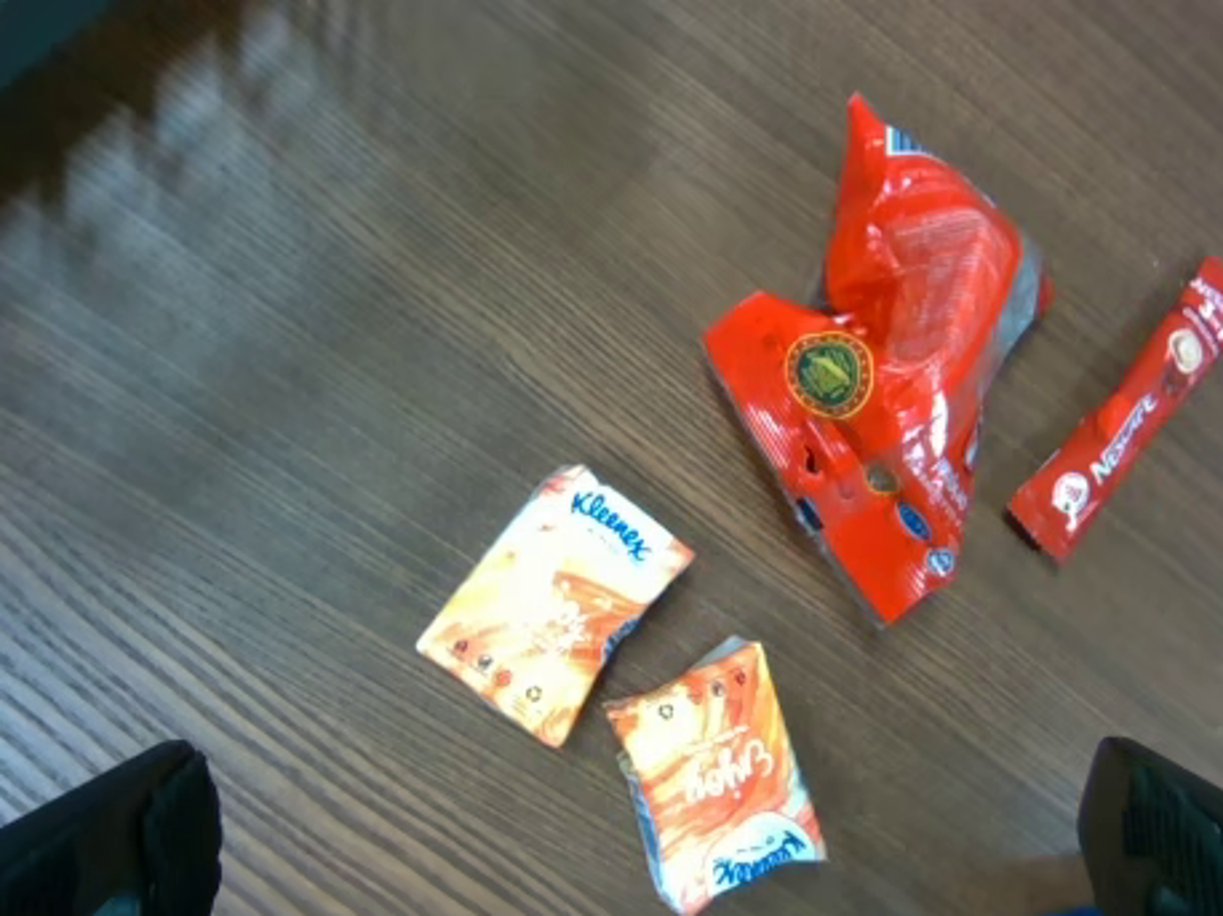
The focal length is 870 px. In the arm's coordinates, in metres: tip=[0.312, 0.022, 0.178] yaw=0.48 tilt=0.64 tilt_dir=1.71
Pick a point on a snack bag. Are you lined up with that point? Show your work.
Snack bag: at (580, 564)
Spot straight below the gripper: (512, 675)
Offset right in the picture ≈ 0.019 m
Offset up in the picture ≈ 0.032 m
Picture right, in the arm's axes = (cos(yaw), sin(yaw)) = (cos(0.48), sin(0.48)) = (0.887, 0.462)
Picture up, in the arm's axes = (-sin(yaw), cos(yaw)) = (-0.462, 0.887)
Move = offset right × picture right + offset up × picture up = 0.019 × (0.887, 0.462) + 0.032 × (-0.462, 0.887) = (0.002, 0.037) m
New position = tip + move = (0.312, 0.022) + (0.002, 0.037) = (0.314, 0.059) m
Distance to move = √(0.002² + 0.037²) = 0.037 m
Lined up (within 0.02 m)? 0.037 ≥ 0.02, so no
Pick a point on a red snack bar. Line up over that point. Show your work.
Red snack bar: at (1061, 498)
Spot straight below the gripper: (512, 675)
Offset right in the picture ≈ 0.204 m
Offset up in the picture ≈ 0.061 m
Picture right, in the arm's axes = (cos(yaw), sin(yaw)) = (cos(0.48), sin(0.48)) = (0.887, 0.462)
Picture up, in the arm's axes = (-sin(yaw), cos(yaw)) = (-0.462, 0.887)
Move = offset right × picture right + offset up × picture up = 0.204 × (0.887, 0.462) + 0.061 × (-0.462, 0.887) = (0.153, 0.148) m
New position = tip + move = (0.312, 0.022) + (0.153, 0.148) = (0.465, 0.170) m
Distance to move = √(0.153² + 0.148²) = 0.213 m
Lined up before moving (within 0.02 m)? 0.213 ≥ 0.02, so no
